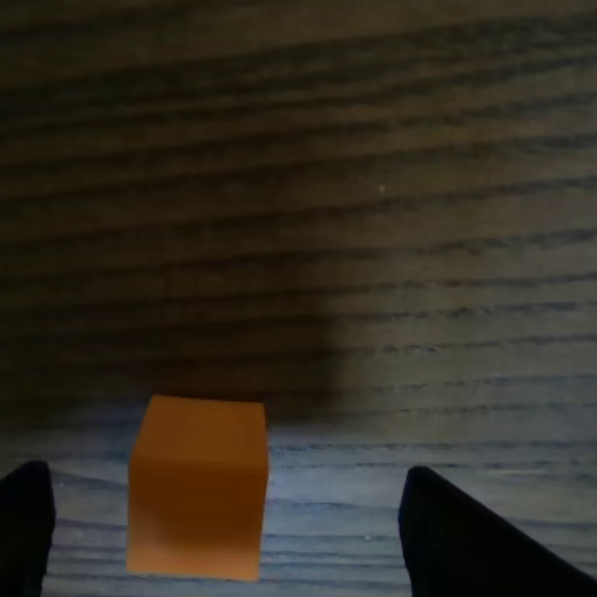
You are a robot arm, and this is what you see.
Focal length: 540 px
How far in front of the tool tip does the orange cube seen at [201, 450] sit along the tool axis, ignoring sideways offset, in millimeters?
5mm
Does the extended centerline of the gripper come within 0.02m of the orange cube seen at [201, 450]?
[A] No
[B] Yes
[B] Yes
